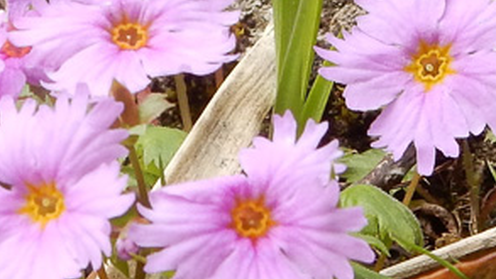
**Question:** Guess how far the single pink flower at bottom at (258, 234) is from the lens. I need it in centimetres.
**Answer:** About 18.5 centimetres

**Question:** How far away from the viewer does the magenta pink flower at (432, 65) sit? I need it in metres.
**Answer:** About 0.204 metres

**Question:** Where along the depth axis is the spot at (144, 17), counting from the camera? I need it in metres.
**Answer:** About 0.196 metres

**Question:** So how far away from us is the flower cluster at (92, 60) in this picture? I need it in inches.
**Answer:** About 7.6 inches

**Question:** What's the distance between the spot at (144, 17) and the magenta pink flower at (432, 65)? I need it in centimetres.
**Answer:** About 3.5 centimetres

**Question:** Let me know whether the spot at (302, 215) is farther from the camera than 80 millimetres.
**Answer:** Yes

